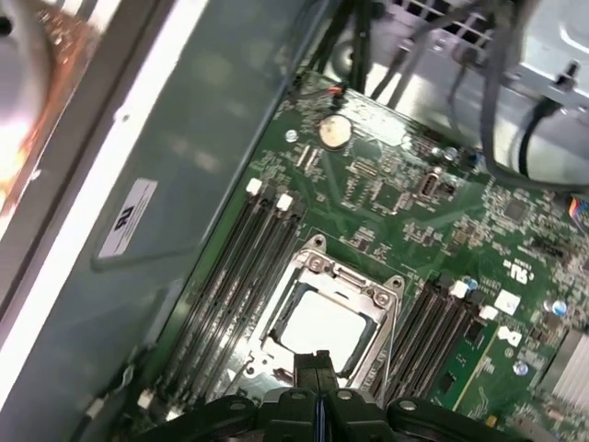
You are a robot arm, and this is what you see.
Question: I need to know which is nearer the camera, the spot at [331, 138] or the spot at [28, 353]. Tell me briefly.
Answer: The spot at [28, 353] is in front.

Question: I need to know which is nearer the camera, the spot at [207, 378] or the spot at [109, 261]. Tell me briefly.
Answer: The spot at [109, 261] is in front.

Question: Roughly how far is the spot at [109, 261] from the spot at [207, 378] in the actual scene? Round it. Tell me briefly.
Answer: It's about 5in.

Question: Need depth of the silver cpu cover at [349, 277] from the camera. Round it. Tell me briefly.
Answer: Somewhere near 9in.

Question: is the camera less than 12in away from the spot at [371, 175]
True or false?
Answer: true

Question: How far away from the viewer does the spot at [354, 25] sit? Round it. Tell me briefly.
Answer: Approximately 10in.

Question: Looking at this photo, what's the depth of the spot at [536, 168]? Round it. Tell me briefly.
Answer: Roughly 9in from the viewpoint.

